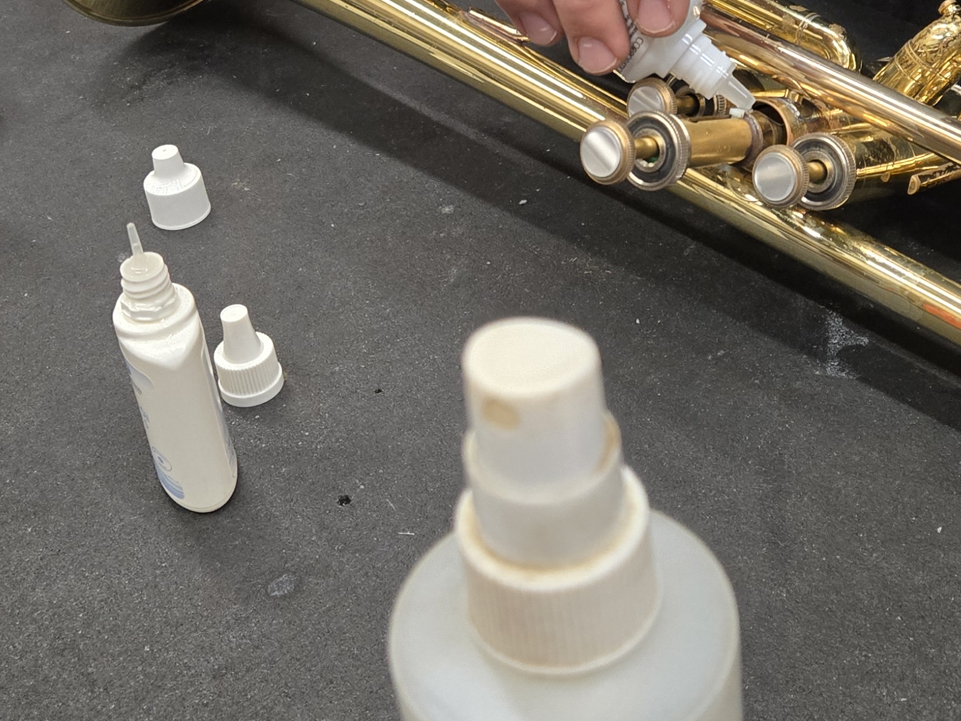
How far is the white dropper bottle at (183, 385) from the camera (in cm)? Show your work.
Endpoints: (132, 223), (214, 510)
Real span ≈ 8.0 cm
Span in pixels = √((214 - 132)² + (510 - 223)²) = 298 px
Focal length ≈ 1590 px
Depth = focal length · real span / span in pixels = 1590 · 8.0 / 298 = 42.7 cm
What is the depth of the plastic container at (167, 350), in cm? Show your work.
Endpoints: (129, 226), (210, 511)
Real span ≈ 8.0 cm
Span in pixels = √((210 - 129)² + (511 - 226)²) = 296 px
Depth = focal length · real span / span in pixels = 1590 · 8.0 / 296 = 43.0 cm
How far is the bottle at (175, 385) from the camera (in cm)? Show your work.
Endpoints: (128, 226), (211, 511)
Real span ≈ 8.0 cm
Span in pixels = √((211 - 128)² + (511 - 226)²) = 297 px
Depth = focal length · real span / span in pixels = 1590 · 8.0 / 297 = 42.8 cm
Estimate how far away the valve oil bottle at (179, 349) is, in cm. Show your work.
Endpoints: (128, 227), (211, 511)
Real span ≈ 8.0 cm
Span in pixels = √((211 - 128)² + (511 - 227)²) = 296 px
Depth = focal length · real span / span in pixels = 1590 · 8.0 / 296 = 43.0 cm
